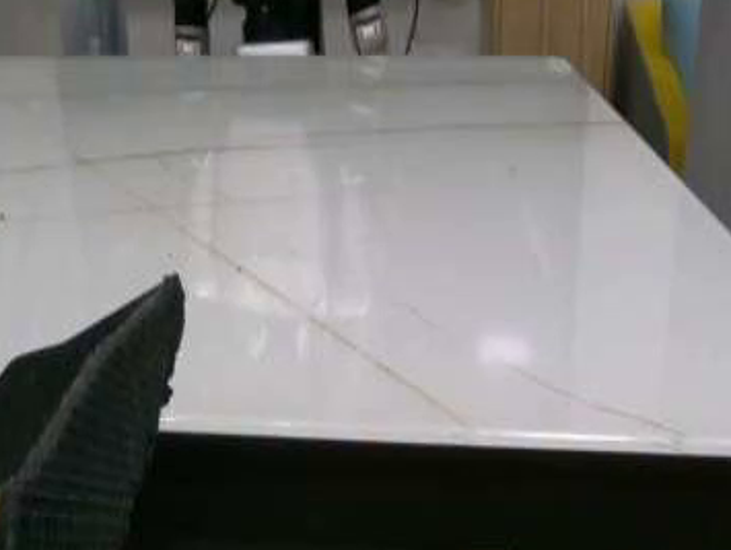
How far away from the viewer does the surface at column 353, row 382 sit, in cm?
=> 23.1 centimeters
What's the camera depth reading for the surface at column 390, row 373, in cm?
=> 23.4 centimeters
Say which is nearer to the lens: the surface at column 509, row 472 or the surface at column 445, row 178.
=> the surface at column 509, row 472
Estimate the distance that separates the surface at column 353, row 382 and the surface at column 581, row 518. (in cm)
=> 8.3 centimeters
What's the 3D distance the surface at column 390, row 373 to the surface at column 445, row 178, in cm?
=> 21.3 centimeters
Please report the distance between the lens and the surface at column 501, row 433. (in cm)
=> 20.8 centimeters
